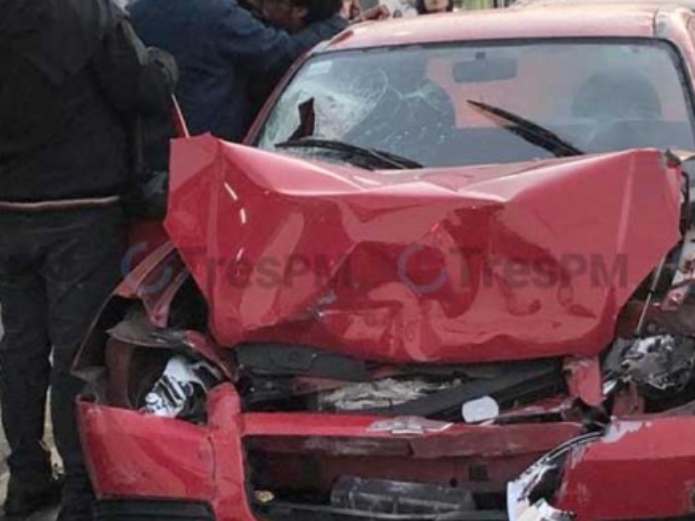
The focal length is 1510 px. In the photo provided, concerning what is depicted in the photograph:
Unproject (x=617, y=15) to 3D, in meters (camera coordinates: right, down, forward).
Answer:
(0.98, -0.89, 5.45)

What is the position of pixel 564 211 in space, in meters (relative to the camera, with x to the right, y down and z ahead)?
(0.56, -0.13, 3.90)

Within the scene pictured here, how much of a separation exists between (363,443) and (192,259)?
0.80 metres

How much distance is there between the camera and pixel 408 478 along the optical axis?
3.64 m

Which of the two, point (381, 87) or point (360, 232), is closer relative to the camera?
point (360, 232)

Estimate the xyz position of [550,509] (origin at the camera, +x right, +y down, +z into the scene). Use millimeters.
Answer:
(468, 573, 3470)

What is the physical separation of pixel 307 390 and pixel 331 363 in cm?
9

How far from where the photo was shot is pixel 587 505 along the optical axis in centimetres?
347

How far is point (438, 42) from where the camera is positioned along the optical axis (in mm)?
5289

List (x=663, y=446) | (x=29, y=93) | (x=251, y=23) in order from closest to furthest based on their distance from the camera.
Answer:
(x=663, y=446) < (x=29, y=93) < (x=251, y=23)

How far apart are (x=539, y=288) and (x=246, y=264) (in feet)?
2.52

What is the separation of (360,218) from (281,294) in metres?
0.29

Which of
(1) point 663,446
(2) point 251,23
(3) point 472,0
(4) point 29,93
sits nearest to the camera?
(1) point 663,446

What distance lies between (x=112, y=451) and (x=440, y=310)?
890 millimetres

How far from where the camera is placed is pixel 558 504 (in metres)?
3.47

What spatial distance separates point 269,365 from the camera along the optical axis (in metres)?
3.83

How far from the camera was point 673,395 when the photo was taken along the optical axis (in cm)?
374

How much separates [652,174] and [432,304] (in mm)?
694

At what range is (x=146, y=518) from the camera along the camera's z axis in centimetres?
374

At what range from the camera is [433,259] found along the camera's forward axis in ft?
12.7

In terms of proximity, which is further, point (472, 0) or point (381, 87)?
point (472, 0)

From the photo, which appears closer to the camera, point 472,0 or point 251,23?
point 251,23

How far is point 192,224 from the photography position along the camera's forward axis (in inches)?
162
